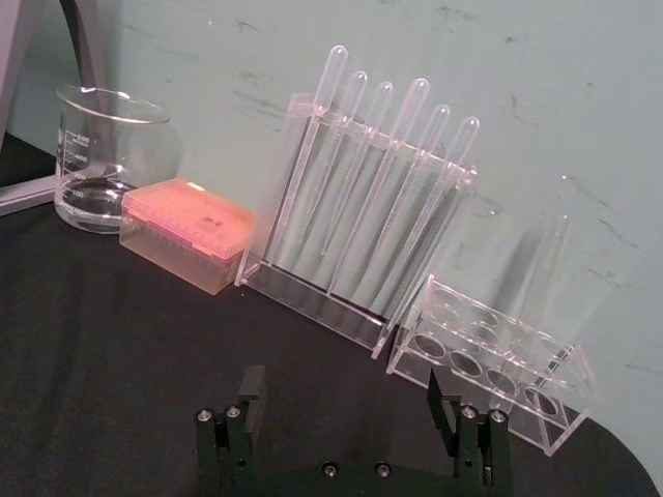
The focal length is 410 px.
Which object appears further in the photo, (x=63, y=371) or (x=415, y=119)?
(x=415, y=119)

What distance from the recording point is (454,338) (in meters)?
0.356

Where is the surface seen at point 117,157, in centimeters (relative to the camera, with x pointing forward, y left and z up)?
(36.0, 18.8, 8.1)

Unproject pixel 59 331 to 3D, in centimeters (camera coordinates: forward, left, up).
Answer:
(28.0, 18.7, -5.8)

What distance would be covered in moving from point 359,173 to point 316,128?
0.193 feet

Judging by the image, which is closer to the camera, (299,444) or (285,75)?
(299,444)

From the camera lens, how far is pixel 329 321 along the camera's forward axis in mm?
399

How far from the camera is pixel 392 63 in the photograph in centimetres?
35.1

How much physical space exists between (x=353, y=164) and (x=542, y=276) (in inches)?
8.03

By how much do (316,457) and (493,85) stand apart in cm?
31.5

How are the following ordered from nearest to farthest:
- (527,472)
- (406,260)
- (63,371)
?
1. (63,371)
2. (527,472)
3. (406,260)

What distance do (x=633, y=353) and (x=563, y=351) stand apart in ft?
0.195

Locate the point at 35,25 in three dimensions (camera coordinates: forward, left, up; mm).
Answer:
(320, 232, 177)

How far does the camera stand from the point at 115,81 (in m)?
0.438

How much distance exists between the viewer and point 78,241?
37.0cm

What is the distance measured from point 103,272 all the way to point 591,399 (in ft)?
1.434

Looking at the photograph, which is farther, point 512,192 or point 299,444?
point 512,192

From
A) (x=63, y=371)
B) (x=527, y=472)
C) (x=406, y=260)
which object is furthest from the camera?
(x=406, y=260)

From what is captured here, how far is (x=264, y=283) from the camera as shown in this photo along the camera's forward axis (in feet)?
1.362

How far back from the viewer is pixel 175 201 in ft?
1.280

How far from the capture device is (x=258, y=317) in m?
0.369

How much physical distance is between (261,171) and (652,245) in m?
0.361

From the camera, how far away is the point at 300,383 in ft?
1.043
